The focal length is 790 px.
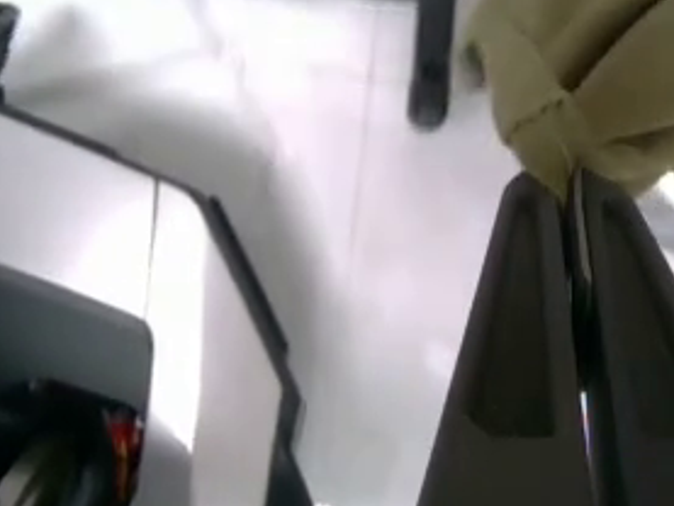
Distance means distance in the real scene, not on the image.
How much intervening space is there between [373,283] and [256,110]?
212 mm

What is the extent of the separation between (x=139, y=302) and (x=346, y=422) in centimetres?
33.4

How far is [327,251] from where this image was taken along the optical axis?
0.831m

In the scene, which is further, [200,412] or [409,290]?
[409,290]

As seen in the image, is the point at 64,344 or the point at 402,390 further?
the point at 402,390

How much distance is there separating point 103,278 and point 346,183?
0.327 m

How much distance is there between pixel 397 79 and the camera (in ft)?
2.734

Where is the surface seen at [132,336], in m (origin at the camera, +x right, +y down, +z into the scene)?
(-0.130, 0.054, 0.562)

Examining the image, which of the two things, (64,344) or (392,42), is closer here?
(64,344)

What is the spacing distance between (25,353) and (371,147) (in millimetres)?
390

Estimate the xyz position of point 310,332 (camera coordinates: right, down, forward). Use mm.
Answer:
(-23, 79, 831)

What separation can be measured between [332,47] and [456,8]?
0.445 feet

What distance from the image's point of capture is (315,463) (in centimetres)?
83.0

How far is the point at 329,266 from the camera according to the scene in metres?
0.831

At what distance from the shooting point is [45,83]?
2.731 feet

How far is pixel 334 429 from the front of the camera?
2.727ft

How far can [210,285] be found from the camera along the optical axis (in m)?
0.568

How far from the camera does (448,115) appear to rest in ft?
2.735

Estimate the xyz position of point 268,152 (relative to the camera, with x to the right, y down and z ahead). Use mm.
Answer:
(-65, -103, 832)

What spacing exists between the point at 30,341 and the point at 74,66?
358 millimetres

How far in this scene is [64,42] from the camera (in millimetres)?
833
